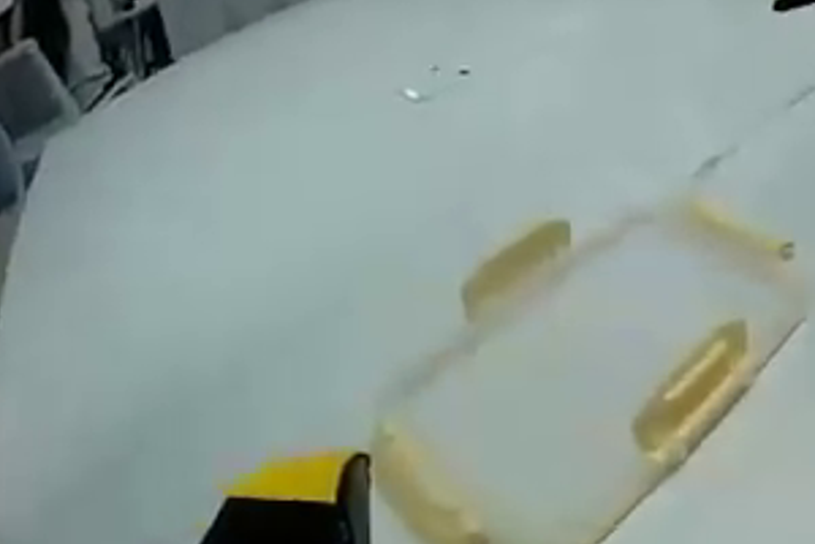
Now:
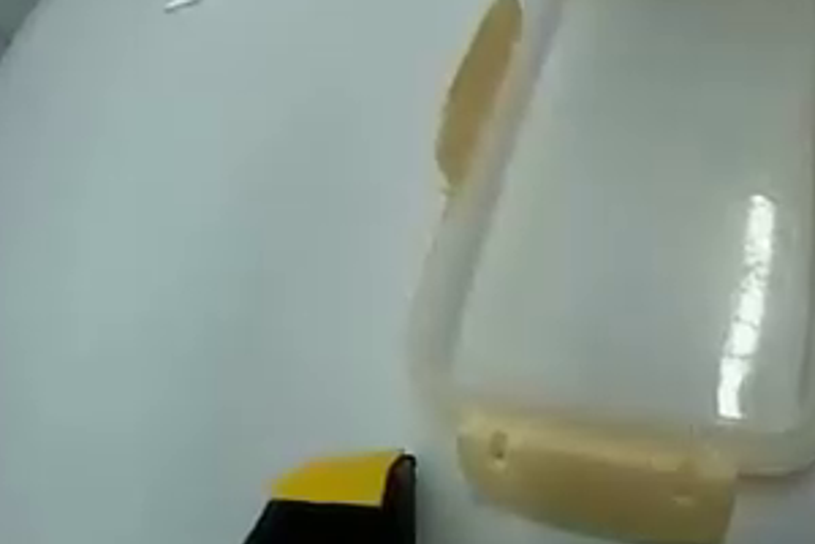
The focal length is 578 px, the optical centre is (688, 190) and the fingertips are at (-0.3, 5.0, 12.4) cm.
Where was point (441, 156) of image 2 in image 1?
[464, 297]
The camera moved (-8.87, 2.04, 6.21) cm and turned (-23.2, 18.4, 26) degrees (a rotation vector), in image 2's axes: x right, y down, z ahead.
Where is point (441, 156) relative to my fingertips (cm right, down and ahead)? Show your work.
Match in image 1: (464, 297)
Lens distortion: large, but it mostly cancels out here
With the camera's turn undone = (464, 297) rotated by (23.2, -18.4, -26) degrees = (259, 213)
Parallax in x = 259 - 441 = -182 px
Pixels from centre = 259 - 688 = -429 px
Depth = (focal length * move right - pixels from centre * move ahead) / parallax = (578 * (-8.87) - (-429) * 6.21) / (-182) = (-5126.86 - (-2664.09)) / (-182) = -2462.77 / (-182) = 13.5 cm
Right of the camera ~ -6.2 cm
Down from the camera ~ -0.9 cm
Offset = (right, down, depth) - fingertips = (-6.2, -0.9, 13.5) - (-0.3, 5.0, 12.4) = (-5.9, -5.9, 1.1) cm
Would closing now pinch that exact spot? no
